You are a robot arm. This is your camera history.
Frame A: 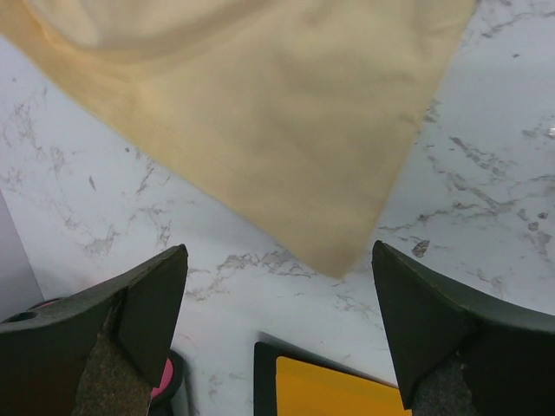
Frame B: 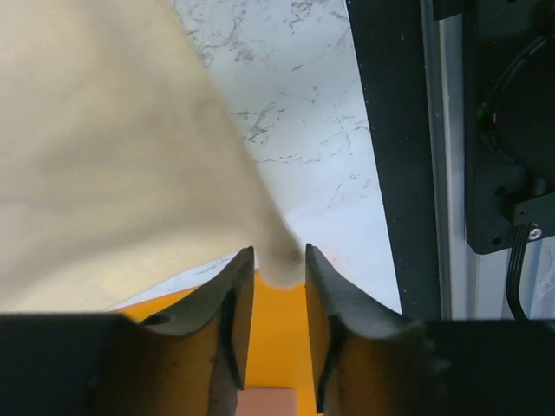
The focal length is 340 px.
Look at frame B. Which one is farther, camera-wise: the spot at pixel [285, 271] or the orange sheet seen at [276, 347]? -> The orange sheet seen at [276, 347].
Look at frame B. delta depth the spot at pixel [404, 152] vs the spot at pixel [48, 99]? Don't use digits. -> Three centimetres.
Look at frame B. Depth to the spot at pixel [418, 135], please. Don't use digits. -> Eighteen centimetres.
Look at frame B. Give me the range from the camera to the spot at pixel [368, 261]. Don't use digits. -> Twenty-three centimetres.
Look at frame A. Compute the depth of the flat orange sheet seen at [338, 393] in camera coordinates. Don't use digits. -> Twenty-two centimetres.
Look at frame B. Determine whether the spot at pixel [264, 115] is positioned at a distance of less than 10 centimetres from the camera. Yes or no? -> No.
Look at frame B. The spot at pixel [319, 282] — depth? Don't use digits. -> Ten centimetres.
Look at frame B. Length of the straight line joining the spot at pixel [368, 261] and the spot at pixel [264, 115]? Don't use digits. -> Twelve centimetres.
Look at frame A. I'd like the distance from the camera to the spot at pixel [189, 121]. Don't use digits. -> Twenty centimetres.
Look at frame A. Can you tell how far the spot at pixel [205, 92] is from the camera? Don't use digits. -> Nineteen centimetres.
